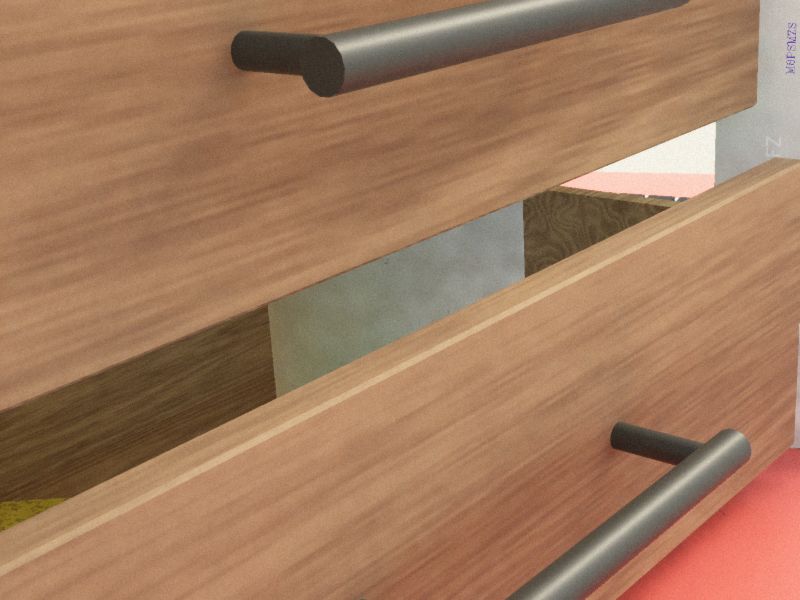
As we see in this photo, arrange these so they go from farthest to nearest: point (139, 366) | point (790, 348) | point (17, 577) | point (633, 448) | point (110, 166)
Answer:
point (139, 366) → point (790, 348) → point (633, 448) → point (110, 166) → point (17, 577)

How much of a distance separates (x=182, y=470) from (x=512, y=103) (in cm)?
14.0

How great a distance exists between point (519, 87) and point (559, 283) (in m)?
0.051

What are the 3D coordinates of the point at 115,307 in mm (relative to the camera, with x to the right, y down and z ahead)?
(-53, 1, 241)

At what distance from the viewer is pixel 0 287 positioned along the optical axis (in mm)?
221

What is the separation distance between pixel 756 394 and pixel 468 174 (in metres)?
0.166

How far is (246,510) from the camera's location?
25.1 cm

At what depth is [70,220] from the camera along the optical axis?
0.230 m

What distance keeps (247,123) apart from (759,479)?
29.1 centimetres

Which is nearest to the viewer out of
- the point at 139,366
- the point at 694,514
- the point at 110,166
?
the point at 110,166

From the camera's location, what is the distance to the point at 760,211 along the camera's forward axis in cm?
41.2

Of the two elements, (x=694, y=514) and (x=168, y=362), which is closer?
(x=694, y=514)

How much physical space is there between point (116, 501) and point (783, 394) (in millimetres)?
290

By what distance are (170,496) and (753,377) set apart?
25.2 centimetres

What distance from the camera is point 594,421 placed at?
0.351 meters

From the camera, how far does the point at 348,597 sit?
0.920ft

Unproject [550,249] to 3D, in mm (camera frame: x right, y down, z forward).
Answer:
(58, -20, 501)

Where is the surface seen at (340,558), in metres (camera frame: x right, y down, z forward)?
(-0.013, 0.055, 0.276)

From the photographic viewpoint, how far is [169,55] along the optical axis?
24.1 centimetres

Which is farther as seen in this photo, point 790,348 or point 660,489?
point 790,348

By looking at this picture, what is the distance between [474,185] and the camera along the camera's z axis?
1.058 ft

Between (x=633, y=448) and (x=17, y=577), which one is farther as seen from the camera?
(x=633, y=448)

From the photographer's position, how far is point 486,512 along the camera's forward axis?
12.49 inches
